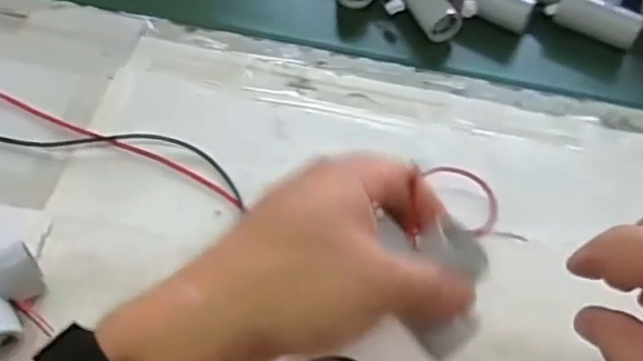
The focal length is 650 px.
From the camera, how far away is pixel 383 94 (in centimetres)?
53.6

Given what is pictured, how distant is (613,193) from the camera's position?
492 millimetres

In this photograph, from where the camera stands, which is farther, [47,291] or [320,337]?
[47,291]

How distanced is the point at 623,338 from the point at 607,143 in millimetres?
288

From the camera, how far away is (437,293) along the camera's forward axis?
0.293m

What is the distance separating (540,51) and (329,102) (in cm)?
23.3

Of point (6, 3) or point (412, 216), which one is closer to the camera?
point (412, 216)

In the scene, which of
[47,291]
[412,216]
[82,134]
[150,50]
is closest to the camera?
[412,216]

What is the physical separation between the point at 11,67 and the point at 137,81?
0.106m

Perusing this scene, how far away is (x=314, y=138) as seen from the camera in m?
0.504

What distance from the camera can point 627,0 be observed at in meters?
0.636

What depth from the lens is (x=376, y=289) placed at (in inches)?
10.44

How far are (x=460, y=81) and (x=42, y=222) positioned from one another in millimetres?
342

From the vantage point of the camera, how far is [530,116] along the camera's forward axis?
1.724 feet

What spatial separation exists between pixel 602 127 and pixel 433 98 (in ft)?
0.464

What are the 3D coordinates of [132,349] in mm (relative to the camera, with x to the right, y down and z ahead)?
(-69, 62, 242)

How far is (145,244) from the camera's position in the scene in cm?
44.7

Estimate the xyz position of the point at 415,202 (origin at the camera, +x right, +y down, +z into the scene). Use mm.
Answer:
(48, 11, 326)

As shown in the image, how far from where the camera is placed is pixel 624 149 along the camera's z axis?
52.0cm

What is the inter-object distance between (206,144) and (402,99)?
16.4 centimetres

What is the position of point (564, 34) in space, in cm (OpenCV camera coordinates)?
(23.5, -14.1, 61.2)

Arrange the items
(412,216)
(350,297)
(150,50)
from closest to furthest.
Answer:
(350,297) → (412,216) → (150,50)
